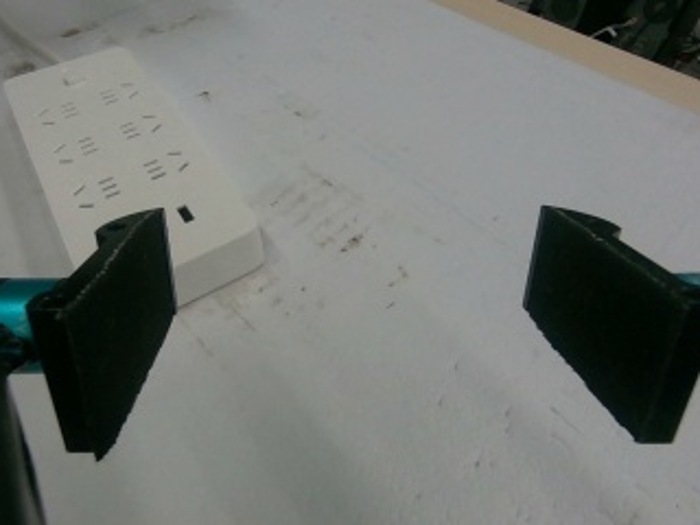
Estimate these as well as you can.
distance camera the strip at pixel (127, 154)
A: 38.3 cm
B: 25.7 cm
B
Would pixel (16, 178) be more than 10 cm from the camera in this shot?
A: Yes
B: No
A
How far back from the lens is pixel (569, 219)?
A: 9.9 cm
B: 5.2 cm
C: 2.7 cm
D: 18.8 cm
A
